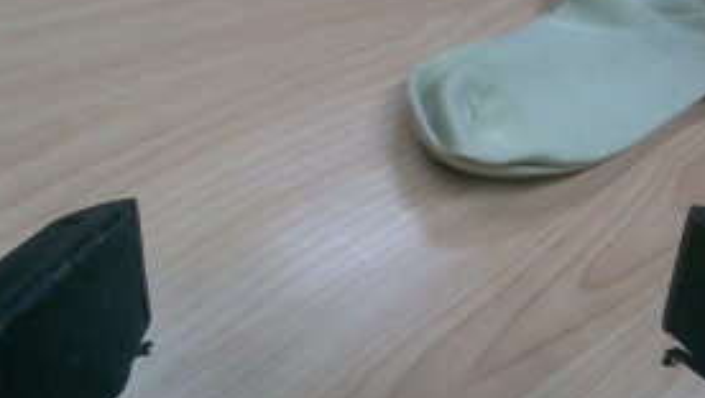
Between the spot at pixel 54,281 and the pale green sock at 565,80, the nearer to the camera turns out to be the spot at pixel 54,281.
Of the spot at pixel 190,371 and the spot at pixel 77,174, the one farther from the camera is the spot at pixel 77,174.
The range from the camera to the spot at pixel 57,116 is 7.3 inches.
The spot at pixel 484,317 sits 6.2 inches from the camera.
In this image, the depth of the spot at pixel 392,325 is roughly 6.0 inches.
The spot at pixel 197,113 sits 7.7 inches from the camera.
